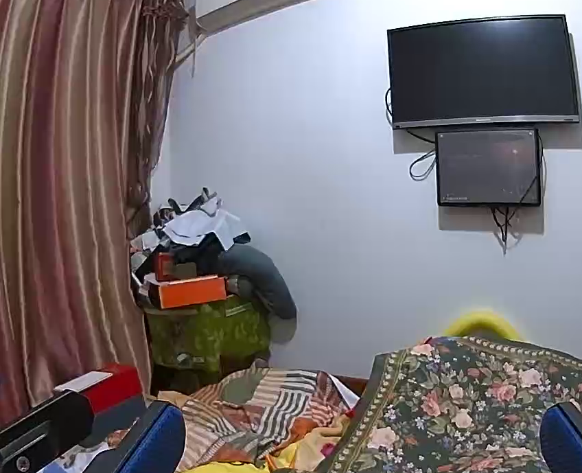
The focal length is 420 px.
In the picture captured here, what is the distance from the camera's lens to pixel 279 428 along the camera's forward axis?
1068mm

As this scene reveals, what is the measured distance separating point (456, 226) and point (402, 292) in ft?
1.171

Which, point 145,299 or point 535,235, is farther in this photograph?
point 145,299

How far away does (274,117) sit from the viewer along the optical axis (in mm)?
1971

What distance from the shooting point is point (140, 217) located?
2209mm

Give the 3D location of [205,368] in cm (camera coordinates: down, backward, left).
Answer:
(53.9, -169.9, 37.0)

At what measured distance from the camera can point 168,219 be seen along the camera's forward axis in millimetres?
1922

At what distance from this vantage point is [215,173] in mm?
2182

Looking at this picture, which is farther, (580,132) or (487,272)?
(487,272)

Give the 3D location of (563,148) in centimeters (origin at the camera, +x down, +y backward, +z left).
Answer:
(-35.3, -130.0, -97.1)

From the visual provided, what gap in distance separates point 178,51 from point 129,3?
1.452 ft

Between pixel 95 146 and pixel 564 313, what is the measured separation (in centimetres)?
216.3

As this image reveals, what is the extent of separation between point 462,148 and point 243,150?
41.81 inches

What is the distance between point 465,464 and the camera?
0.586 meters

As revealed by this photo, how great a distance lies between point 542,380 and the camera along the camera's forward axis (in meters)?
0.751

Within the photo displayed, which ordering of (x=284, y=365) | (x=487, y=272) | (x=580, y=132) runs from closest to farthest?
(x=580, y=132), (x=487, y=272), (x=284, y=365)

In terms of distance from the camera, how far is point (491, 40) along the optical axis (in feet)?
4.443

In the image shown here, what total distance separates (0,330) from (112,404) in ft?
2.297

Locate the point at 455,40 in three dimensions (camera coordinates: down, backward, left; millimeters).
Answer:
(-775, -1428, -595)

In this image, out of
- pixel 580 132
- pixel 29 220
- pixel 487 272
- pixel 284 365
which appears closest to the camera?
pixel 580 132

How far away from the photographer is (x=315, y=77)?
6.040ft

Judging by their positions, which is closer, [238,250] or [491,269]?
[491,269]

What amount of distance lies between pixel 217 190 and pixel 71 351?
3.508 feet
